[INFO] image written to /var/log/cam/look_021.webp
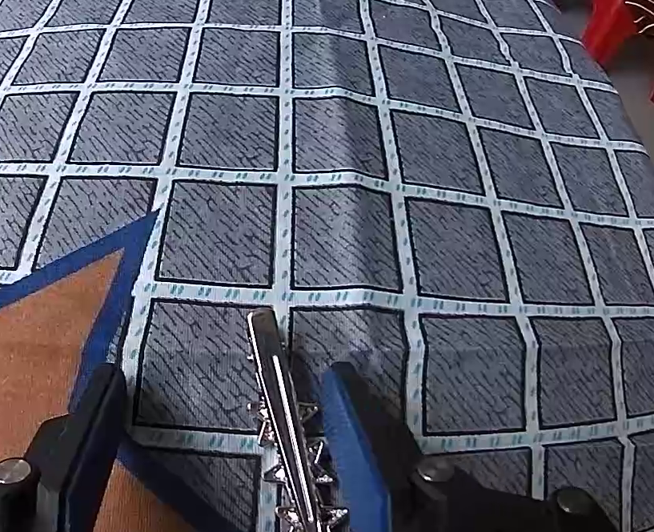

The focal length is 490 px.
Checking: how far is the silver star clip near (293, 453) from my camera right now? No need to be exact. 11 cm.
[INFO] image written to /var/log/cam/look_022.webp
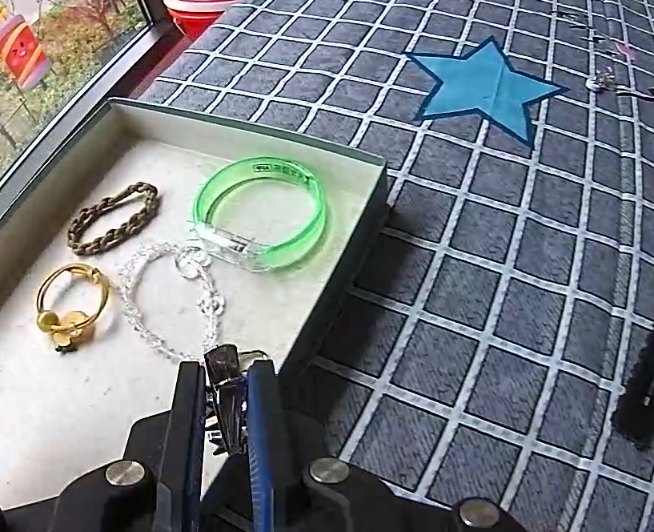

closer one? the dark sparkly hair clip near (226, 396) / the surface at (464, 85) The dark sparkly hair clip near (226, 396).
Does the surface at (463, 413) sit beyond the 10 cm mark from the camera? Yes.
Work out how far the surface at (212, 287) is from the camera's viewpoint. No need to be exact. 26 cm.
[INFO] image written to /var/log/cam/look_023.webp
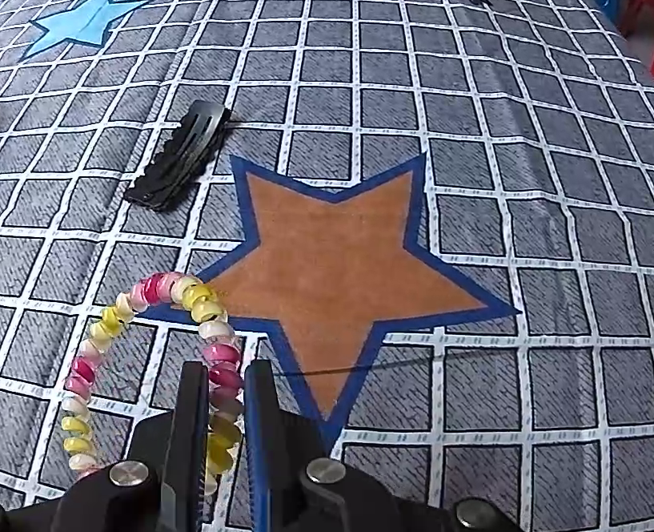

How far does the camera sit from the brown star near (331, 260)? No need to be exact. 23 cm.
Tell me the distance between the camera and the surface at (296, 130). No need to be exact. 28 cm.
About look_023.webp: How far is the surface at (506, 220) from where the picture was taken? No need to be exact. 24 cm.
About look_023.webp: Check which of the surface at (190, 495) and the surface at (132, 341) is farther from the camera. The surface at (132, 341).
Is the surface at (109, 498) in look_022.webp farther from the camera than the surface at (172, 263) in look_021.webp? No.
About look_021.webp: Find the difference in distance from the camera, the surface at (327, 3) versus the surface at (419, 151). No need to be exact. 4 cm.
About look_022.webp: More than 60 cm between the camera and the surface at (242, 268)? No.
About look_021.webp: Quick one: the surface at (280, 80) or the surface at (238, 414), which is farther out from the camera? The surface at (280, 80).
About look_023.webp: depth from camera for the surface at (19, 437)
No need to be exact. 17 cm.
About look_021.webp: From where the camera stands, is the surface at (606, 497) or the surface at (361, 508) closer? The surface at (361, 508).
